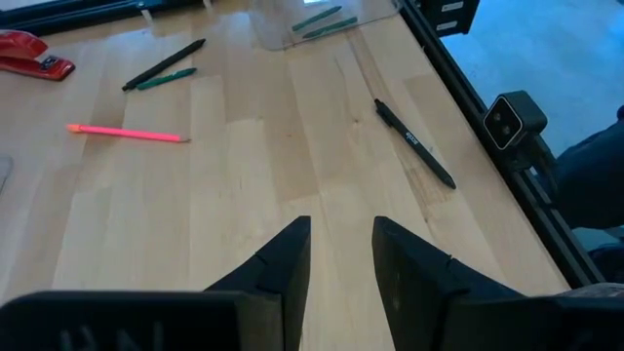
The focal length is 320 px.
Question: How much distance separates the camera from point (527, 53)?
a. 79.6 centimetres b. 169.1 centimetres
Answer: b.

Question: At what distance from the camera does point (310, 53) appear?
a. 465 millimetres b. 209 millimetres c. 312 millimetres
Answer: a.

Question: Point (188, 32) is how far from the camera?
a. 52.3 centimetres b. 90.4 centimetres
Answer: a.

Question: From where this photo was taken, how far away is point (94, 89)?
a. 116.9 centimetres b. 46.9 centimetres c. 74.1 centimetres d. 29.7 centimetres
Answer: b.

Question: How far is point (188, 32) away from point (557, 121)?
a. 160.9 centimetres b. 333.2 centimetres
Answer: a.

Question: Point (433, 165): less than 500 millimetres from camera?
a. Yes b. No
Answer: a.

